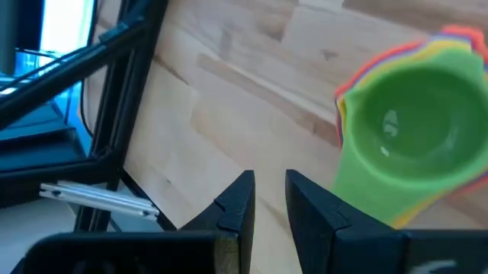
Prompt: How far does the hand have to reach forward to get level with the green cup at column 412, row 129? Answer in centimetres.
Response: 4.2

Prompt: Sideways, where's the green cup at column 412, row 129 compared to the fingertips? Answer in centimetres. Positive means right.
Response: +8.6

